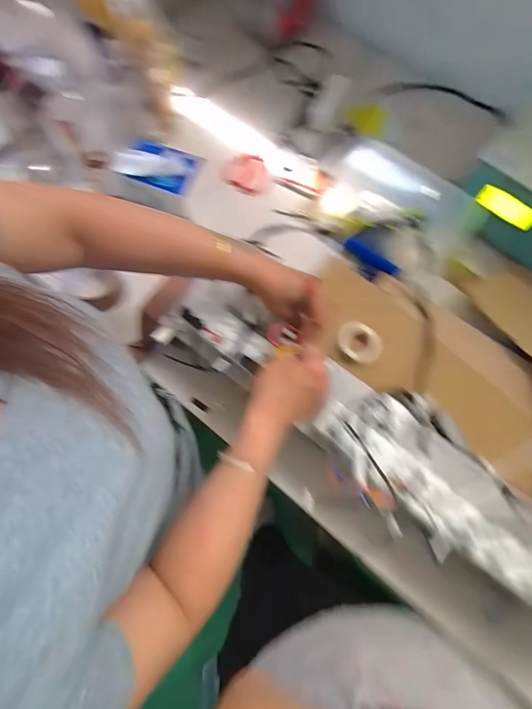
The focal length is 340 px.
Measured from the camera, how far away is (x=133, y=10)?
0.554 metres

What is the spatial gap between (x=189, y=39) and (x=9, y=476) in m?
0.936

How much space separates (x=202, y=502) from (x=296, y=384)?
156 mm

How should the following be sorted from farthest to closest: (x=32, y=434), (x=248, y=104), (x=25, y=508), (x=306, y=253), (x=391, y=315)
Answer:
(x=248, y=104)
(x=306, y=253)
(x=391, y=315)
(x=32, y=434)
(x=25, y=508)

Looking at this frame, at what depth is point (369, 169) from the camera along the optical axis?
1.963ft

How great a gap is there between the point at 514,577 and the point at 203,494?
14.48 inches

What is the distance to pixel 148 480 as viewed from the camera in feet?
0.837

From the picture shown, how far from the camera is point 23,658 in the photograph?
0.161 meters

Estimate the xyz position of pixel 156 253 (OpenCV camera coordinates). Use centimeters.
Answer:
(-12.4, -11.4, 38.4)

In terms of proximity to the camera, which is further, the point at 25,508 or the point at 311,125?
the point at 311,125

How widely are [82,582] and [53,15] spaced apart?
3.832 ft

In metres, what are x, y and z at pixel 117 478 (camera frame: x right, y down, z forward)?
(-0.104, 0.087, 0.238)

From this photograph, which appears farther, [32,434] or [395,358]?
[395,358]

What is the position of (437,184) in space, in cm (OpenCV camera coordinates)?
(29.2, -29.1, 57.9)

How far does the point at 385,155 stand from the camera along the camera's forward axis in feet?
1.977

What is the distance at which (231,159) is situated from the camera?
693 millimetres

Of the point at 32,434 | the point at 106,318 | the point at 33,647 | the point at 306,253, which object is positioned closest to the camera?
the point at 33,647

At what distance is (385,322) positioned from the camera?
577mm

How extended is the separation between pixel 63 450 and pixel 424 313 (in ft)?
1.856

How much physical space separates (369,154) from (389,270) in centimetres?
21.1

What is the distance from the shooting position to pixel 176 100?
75.0 centimetres

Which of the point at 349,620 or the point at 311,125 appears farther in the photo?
the point at 311,125

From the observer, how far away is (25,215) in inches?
12.98
